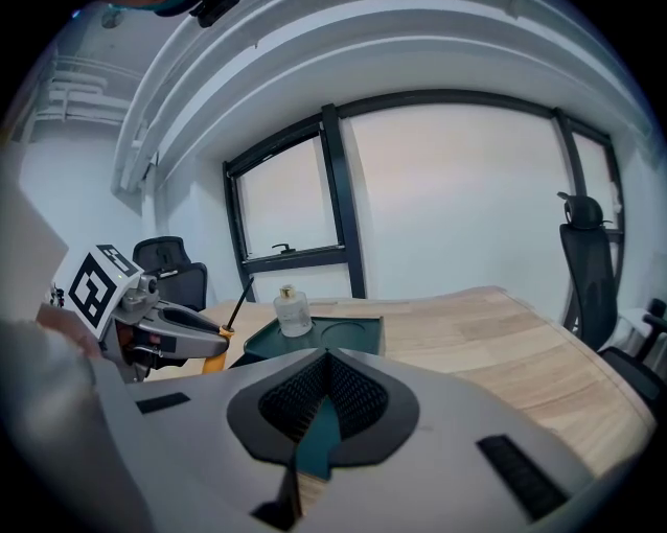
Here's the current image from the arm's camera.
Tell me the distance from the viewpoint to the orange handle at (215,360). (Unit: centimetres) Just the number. 14.2
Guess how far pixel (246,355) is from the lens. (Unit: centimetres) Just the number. 24.3
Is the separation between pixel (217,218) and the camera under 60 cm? No.
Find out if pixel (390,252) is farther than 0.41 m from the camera Yes.
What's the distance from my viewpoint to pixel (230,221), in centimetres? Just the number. 101.7
